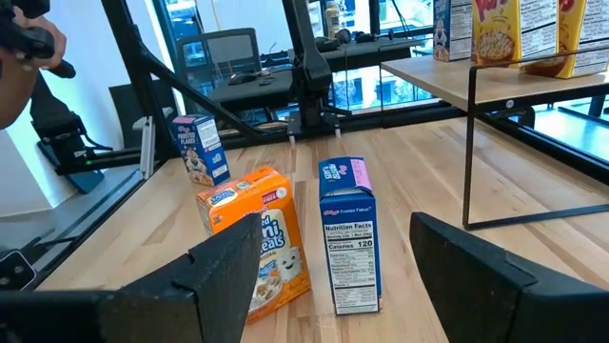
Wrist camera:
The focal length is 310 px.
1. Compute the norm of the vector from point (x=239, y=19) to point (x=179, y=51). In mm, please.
1727 mm
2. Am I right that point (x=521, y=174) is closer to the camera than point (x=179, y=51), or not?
Yes
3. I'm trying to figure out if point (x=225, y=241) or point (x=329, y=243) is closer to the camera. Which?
Point (x=225, y=241)
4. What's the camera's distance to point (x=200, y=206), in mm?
258 mm
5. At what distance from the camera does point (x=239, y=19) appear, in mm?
3148 mm
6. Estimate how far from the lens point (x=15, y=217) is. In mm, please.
2603 mm
